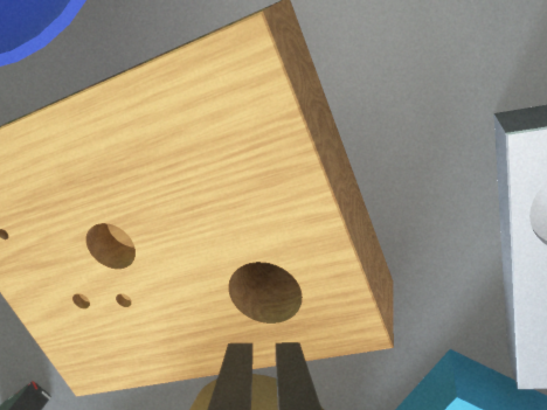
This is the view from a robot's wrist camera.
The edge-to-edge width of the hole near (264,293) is 2.3 centimeters.
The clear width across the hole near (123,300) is 0.6 centimeters.
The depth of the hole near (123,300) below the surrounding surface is 0.4 centimeters.
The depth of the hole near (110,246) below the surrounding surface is 1.3 centimeters.
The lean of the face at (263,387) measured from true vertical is 5 degrees.
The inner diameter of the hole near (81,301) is 0.7 centimeters.
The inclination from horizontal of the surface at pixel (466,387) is 90 degrees.
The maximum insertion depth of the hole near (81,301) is 0.4 centimeters.
